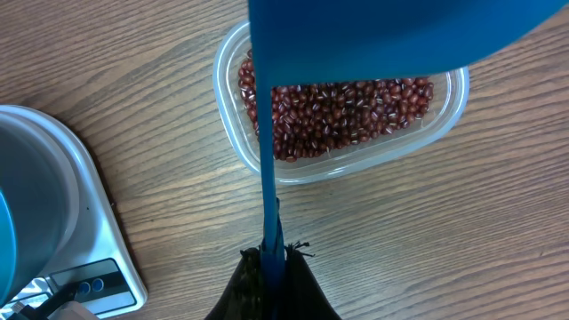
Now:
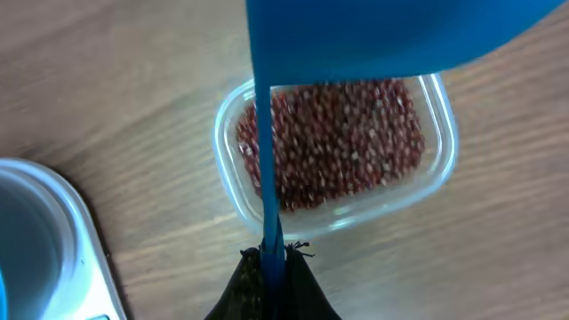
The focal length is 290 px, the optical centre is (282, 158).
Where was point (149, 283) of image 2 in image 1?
[154, 232]
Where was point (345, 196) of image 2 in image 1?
[349, 144]
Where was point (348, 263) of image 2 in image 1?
[349, 216]
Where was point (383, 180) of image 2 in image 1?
[388, 128]
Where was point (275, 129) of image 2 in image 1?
hidden
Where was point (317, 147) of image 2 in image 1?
[322, 93]
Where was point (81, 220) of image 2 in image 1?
[85, 169]
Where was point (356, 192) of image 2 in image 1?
[360, 141]
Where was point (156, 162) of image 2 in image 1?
[157, 112]
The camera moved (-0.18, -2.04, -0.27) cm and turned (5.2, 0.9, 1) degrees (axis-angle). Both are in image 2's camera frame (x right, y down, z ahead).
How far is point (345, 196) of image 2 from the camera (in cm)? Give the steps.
Match in image 1: (349, 144)
Lens distortion: small
Corrected for the turn = (349, 144) rotated by (-5.2, -0.9, -1) degrees = (344, 169)
Shift in y = 169 - 196 = -27 px
Pixels from centre = 169 - 158 = 11 px
Depth = (focal length * move down - pixels from centre * move ahead) / shift = (290 * (-2.04) - 11 * (-0.27)) / (-27) = (-591.6 - (-2.97)) / (-27) = -588.63 / (-27) = 21.8 cm
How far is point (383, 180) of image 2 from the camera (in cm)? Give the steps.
Match in image 1: (388, 128)
Lens distortion: small
Corrected for the turn = (388, 128) rotated by (-5.2, -0.9, -1) degrees = (382, 153)
Shift in y = 153 - 180 = -27 px
Pixels from centre = 153 - 158 = -5 px
Depth = (focal length * move down - pixels from centre * move ahead) / shift = (290 * (-2.04) - (-5) * (-0.27)) / (-27) = (-591.6 - 1.35) / (-27) = -592.95 / (-27) = 22.0 cm
